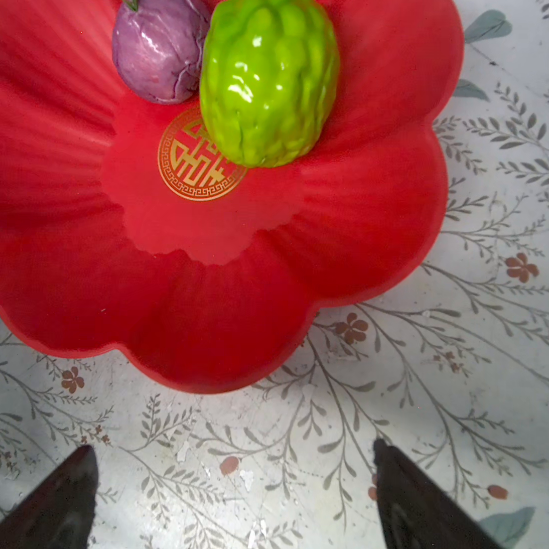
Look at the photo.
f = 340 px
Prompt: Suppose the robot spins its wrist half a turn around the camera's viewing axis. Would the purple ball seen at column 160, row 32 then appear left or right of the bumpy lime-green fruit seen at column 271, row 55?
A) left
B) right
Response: B

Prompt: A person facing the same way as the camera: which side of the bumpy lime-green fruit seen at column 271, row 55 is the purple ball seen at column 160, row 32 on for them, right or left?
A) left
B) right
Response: A

